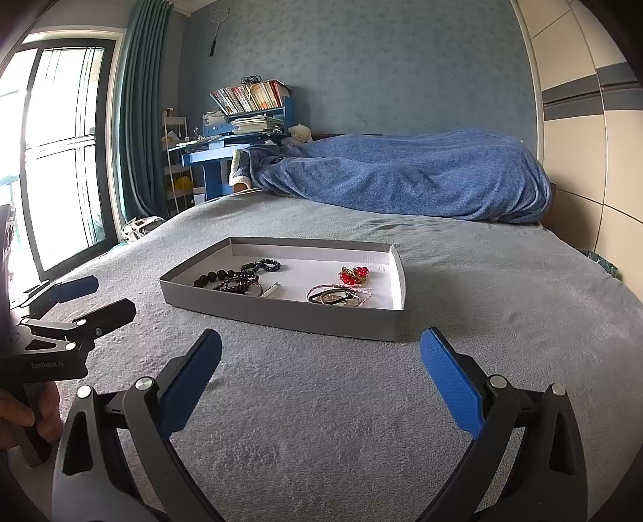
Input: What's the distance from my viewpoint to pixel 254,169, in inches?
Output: 40.6
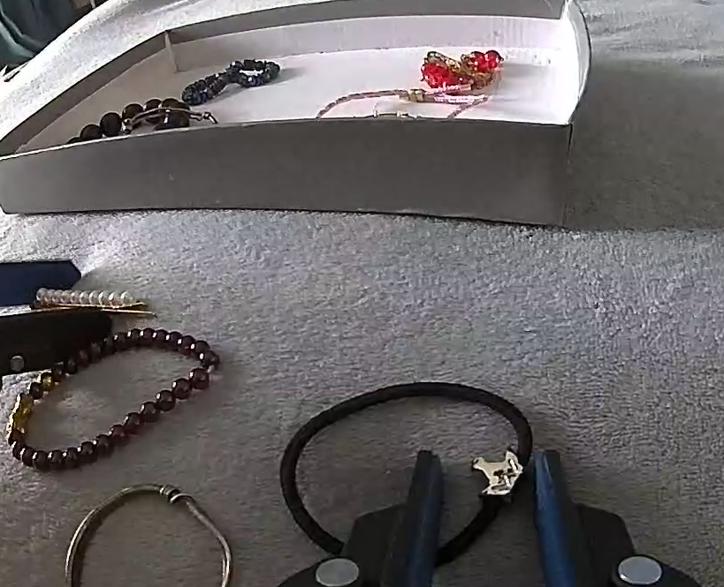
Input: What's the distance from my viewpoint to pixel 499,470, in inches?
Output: 4.3
